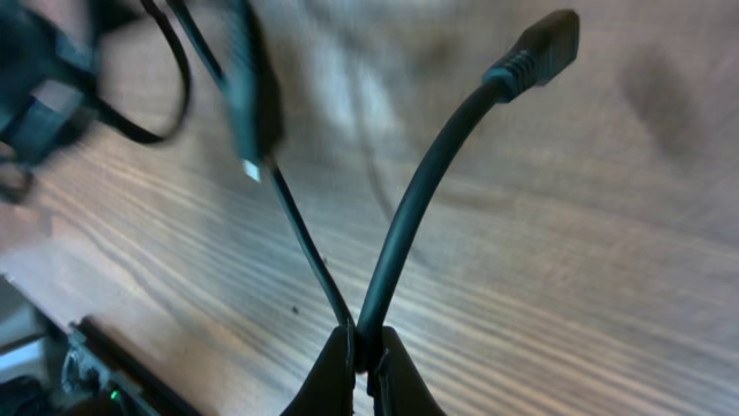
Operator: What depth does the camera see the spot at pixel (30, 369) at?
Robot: Estimated at 2018 millimetres.
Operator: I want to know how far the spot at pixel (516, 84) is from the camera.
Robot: About 96 millimetres from the camera.
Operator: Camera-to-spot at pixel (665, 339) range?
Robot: I'd estimate 138 millimetres.
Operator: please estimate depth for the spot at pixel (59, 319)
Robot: The camera is 520 millimetres from the spot at pixel (59, 319).
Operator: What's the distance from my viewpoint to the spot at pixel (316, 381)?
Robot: Close to 65 millimetres.
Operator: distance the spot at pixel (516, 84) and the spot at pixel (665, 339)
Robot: They're about 117 millimetres apart.
